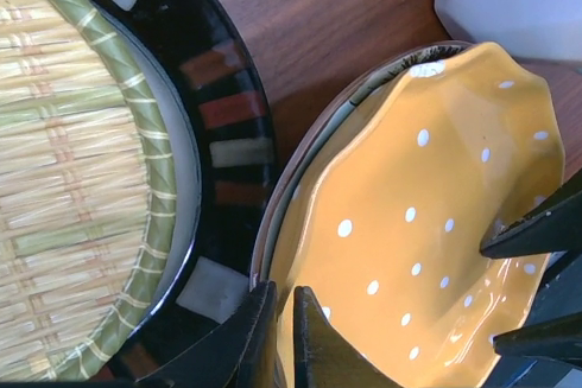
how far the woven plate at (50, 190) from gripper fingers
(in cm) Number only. 9.0
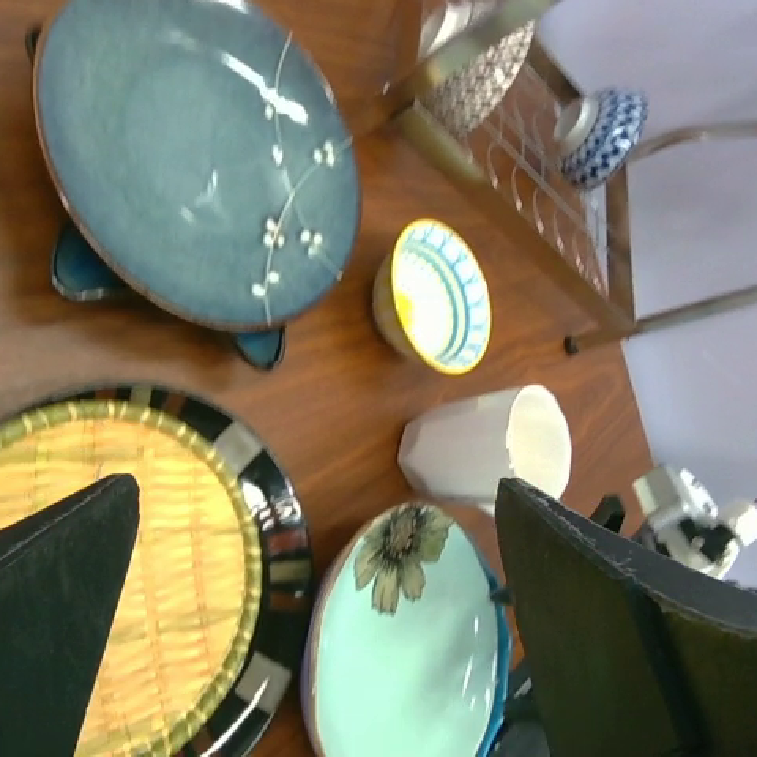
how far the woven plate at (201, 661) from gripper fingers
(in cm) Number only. 22.2
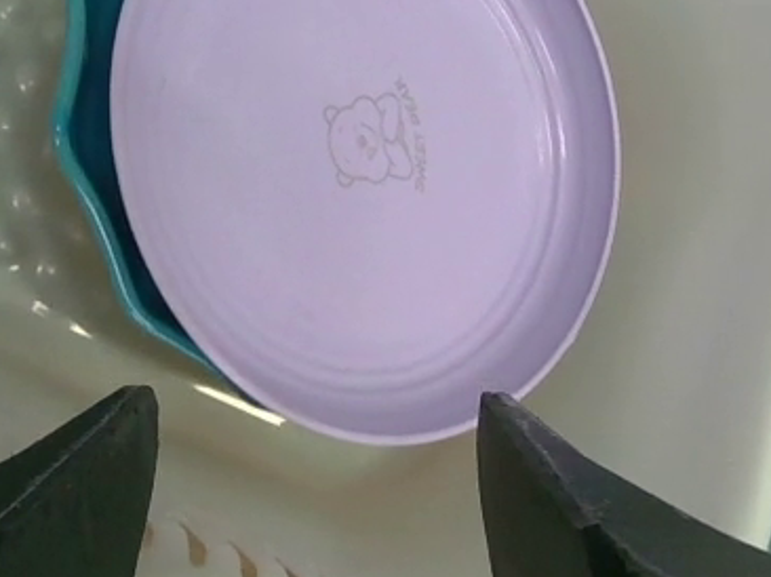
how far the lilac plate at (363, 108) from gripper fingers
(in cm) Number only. 15.7
